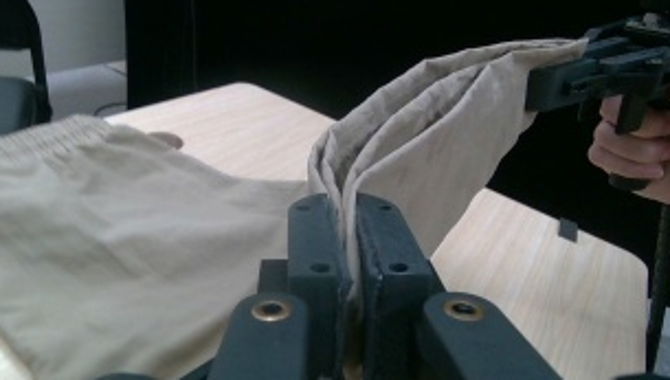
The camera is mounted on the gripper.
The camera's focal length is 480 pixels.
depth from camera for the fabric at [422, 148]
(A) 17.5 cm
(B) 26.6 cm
A
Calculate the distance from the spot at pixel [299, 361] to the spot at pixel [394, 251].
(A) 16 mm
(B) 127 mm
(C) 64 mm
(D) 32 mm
D
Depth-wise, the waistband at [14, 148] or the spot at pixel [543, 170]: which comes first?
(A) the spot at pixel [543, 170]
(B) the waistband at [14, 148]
B
